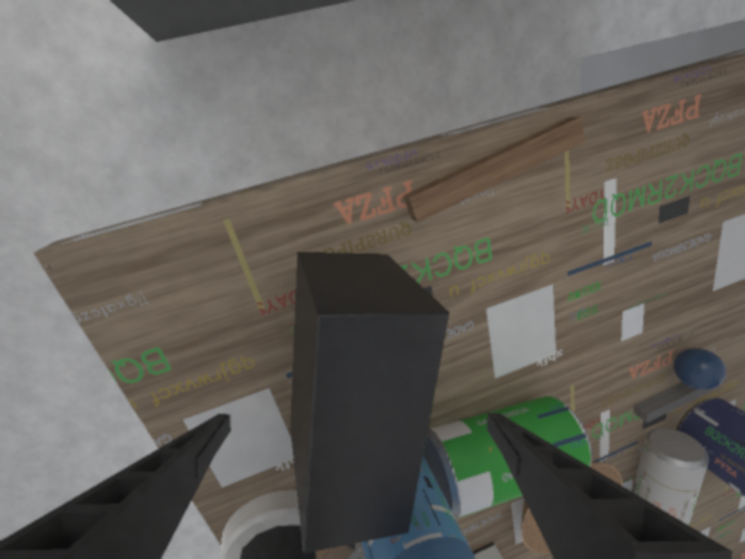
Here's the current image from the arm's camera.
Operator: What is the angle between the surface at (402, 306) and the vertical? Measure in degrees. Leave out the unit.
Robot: 1
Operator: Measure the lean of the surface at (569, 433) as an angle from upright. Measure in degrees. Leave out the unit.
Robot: 40
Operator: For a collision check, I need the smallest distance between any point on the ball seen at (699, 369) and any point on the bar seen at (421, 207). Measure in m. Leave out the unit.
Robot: 0.25
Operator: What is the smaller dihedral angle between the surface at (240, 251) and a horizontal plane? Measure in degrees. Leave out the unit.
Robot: 0
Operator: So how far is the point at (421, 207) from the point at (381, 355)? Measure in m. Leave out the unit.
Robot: 0.11
